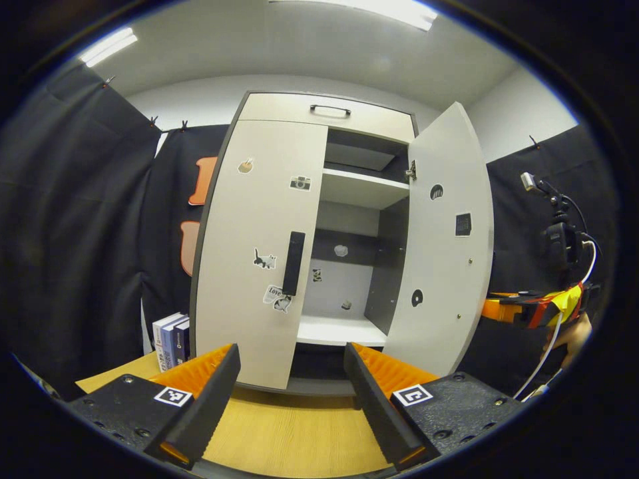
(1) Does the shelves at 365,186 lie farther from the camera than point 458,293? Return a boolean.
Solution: true
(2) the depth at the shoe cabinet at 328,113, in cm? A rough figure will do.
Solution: about 51 cm
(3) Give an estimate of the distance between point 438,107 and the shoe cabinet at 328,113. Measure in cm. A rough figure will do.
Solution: about 157 cm
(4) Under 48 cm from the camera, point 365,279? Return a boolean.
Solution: false
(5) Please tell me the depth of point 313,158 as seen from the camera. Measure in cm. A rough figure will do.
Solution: about 49 cm
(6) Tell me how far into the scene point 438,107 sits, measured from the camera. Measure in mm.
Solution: about 1288 mm
